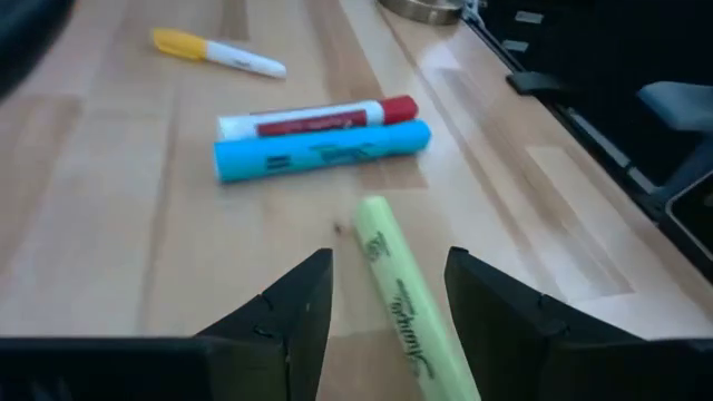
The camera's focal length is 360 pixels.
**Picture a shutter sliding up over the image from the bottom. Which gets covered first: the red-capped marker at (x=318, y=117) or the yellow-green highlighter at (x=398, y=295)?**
the yellow-green highlighter

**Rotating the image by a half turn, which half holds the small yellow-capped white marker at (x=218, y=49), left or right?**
right

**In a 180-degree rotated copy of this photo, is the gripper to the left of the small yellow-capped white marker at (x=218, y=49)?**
yes

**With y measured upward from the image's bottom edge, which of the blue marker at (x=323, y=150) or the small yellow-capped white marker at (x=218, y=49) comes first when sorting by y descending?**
the small yellow-capped white marker

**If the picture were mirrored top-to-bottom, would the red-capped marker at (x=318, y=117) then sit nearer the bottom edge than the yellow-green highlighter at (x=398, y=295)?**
yes

